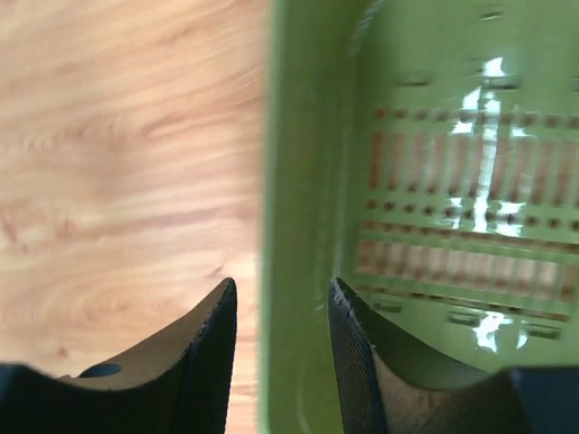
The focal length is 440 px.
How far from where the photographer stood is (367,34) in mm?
352

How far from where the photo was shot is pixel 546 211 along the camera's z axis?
34.1 centimetres

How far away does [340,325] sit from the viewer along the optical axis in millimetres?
121

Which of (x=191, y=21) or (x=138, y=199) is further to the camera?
(x=138, y=199)

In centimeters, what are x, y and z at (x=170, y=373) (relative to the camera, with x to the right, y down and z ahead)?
(-2.0, 2.6, 7.1)

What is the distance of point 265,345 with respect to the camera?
268mm

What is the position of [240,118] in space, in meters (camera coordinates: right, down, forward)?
(-0.047, -0.093, 0.415)

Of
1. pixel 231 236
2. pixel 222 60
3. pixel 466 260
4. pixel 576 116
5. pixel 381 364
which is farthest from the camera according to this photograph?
pixel 231 236

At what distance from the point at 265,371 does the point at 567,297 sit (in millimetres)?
254

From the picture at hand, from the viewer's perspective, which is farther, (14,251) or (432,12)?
(14,251)

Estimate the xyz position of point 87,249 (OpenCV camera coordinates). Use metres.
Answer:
(-0.236, 0.037, 0.502)

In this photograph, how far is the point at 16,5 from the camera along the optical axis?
458 millimetres

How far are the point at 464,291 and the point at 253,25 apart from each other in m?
0.299

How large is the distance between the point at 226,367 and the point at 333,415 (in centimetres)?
25.6

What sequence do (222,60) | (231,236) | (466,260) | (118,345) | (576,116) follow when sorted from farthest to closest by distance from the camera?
(118,345) > (231,236) > (222,60) > (466,260) > (576,116)

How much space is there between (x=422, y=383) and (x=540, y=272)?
0.342 meters

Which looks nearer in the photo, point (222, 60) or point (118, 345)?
point (222, 60)

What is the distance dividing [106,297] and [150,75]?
0.855 feet

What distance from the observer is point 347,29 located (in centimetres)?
34.7

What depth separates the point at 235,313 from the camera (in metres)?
0.142

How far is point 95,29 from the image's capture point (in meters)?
0.438

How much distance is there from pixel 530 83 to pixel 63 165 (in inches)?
18.28

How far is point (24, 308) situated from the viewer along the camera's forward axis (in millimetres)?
555
